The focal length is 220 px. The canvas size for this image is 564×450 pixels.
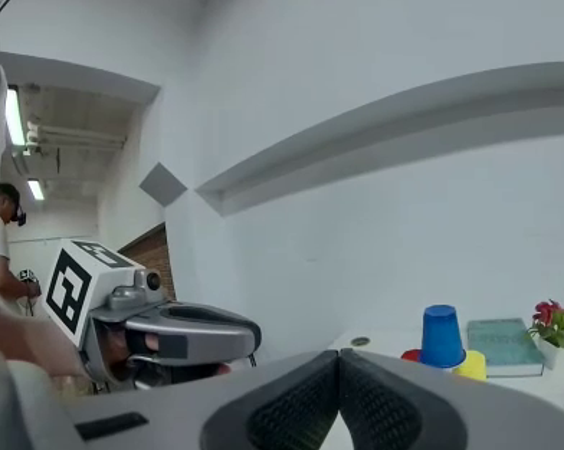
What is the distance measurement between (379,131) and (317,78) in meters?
0.277

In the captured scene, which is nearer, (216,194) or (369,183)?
(369,183)

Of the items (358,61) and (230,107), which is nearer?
(358,61)

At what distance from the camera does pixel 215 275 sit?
1183 mm

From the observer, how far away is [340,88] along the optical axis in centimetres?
60.1

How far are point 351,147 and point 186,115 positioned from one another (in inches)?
38.89

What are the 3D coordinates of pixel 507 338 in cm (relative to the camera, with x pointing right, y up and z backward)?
(54.3, -28.3, -30.9)

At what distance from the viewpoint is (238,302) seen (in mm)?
1226

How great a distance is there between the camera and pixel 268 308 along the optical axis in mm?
1056

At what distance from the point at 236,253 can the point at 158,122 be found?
32.99 inches

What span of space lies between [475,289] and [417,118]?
0.583m

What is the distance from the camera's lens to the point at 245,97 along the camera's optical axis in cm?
90.5

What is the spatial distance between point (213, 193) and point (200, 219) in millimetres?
168

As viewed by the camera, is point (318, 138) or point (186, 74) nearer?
point (318, 138)

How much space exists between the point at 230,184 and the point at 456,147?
3.423ft

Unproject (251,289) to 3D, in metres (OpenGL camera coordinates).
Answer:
(-0.170, -0.337, -1.139)

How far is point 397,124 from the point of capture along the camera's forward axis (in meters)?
0.630

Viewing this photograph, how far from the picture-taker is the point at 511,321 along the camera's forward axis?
36.2cm

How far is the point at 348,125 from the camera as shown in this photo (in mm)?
675

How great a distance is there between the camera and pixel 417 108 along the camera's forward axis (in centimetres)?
54.9

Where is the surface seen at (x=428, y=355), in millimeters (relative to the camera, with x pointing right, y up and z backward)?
(195, -184, -224)

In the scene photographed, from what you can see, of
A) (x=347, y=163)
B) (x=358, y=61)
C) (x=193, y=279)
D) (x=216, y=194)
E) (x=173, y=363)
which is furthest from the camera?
(x=216, y=194)

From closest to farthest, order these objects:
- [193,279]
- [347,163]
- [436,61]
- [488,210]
[436,61] → [488,210] → [347,163] → [193,279]
